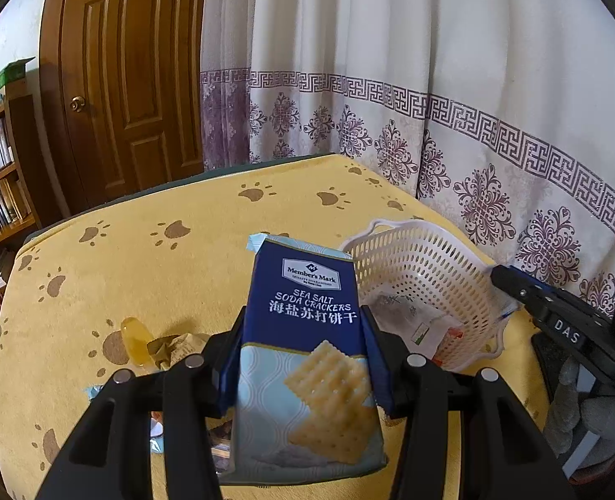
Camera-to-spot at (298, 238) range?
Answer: 0.357 metres.
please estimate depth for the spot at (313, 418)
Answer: 0.068 metres.
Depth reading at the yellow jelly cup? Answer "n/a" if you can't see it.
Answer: 0.179 metres.
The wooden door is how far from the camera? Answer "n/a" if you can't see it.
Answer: 0.710 metres.
